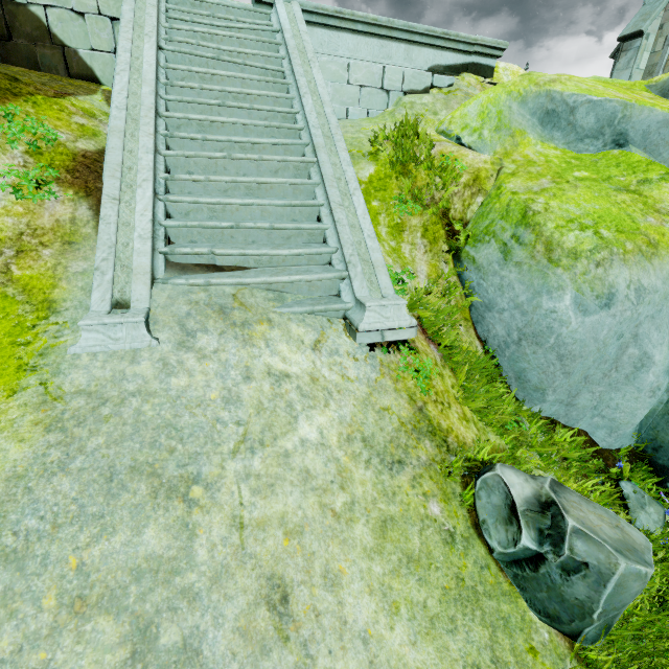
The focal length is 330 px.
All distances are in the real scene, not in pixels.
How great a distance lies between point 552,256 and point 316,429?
4006 millimetres

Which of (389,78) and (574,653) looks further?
(389,78)

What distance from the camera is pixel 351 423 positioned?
3119 mm

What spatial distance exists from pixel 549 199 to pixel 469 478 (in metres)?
4.40

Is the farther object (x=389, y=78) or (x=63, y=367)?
(x=389, y=78)

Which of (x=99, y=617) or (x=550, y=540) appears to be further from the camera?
(x=550, y=540)

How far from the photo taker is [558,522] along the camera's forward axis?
263 centimetres

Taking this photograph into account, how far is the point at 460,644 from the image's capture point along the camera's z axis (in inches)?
94.4

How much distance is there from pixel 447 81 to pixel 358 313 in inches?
299

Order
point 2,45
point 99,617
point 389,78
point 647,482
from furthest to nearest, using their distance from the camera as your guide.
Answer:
1. point 389,78
2. point 2,45
3. point 647,482
4. point 99,617

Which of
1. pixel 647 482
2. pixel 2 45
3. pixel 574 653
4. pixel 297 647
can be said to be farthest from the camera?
pixel 2 45

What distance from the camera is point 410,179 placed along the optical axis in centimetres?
561

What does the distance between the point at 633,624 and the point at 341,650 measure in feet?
9.31

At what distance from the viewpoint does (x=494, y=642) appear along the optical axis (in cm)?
251

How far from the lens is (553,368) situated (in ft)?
15.5

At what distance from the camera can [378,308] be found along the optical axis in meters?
3.58

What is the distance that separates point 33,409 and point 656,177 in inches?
334

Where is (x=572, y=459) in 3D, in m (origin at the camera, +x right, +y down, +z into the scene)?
(3.40, 1.79, 4.79)

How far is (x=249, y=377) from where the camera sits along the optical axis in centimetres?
299

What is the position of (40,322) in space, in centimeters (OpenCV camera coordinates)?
(-253, -10, 288)

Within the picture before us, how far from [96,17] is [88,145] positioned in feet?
11.5

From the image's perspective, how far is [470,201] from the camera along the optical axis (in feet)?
18.9

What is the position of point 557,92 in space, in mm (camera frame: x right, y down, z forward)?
(4154, -4505, 6227)
